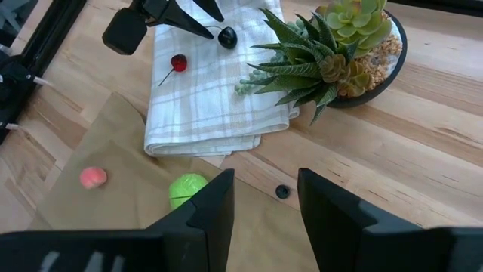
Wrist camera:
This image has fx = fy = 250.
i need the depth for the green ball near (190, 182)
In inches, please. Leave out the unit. 11.1
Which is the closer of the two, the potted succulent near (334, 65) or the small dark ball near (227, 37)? potted succulent
